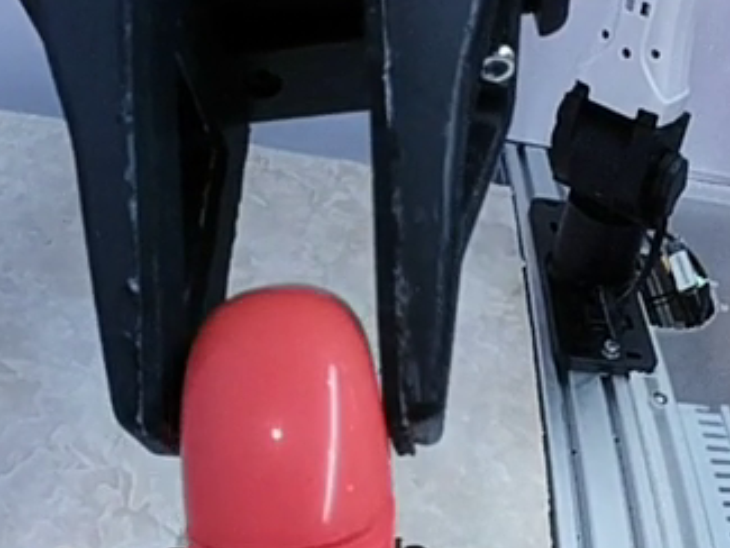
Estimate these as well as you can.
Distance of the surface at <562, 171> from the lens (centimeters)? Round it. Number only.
50
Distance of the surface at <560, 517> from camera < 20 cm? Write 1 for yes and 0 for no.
0
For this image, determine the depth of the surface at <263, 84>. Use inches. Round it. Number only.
5
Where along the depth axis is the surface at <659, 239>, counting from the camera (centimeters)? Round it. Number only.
51
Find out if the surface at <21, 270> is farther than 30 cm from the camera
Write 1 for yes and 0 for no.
1
